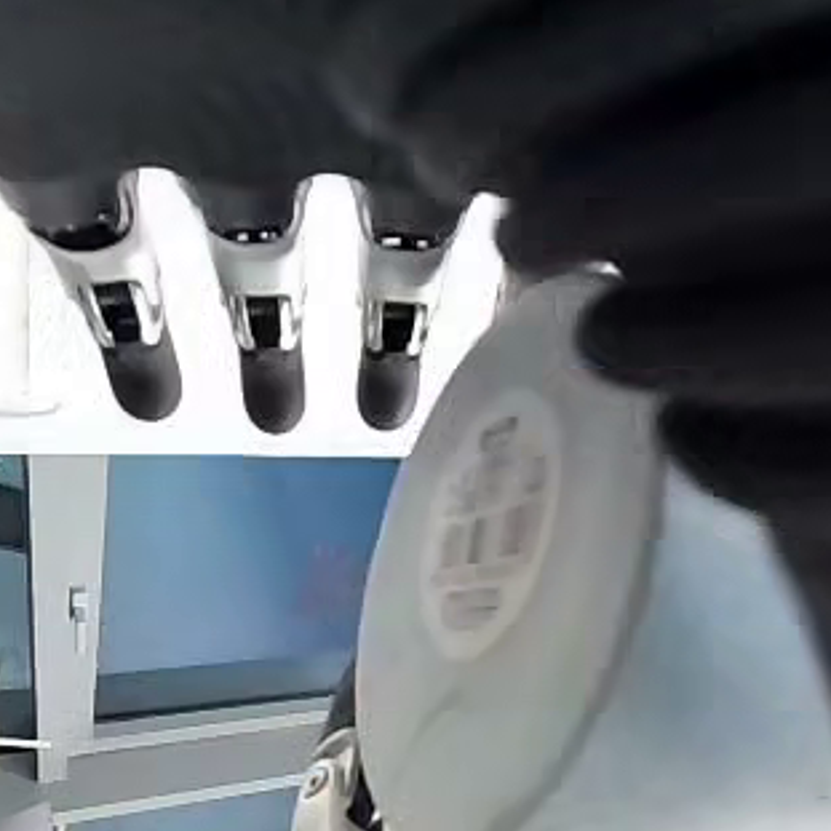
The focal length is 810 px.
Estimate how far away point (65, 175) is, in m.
0.096
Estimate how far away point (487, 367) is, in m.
0.133
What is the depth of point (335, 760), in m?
0.198
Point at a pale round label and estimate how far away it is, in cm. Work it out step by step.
Location: (492, 509)
Edge pixels: (464, 658), (517, 390)
Size in the image = √((517 - 464)² + (658 - 390)²) = 273 px
True size ≈ 4.3 cm
Distance from the camera = focal length · true size / size in the image = 810 · 4.3 / 273 = 12.8 cm
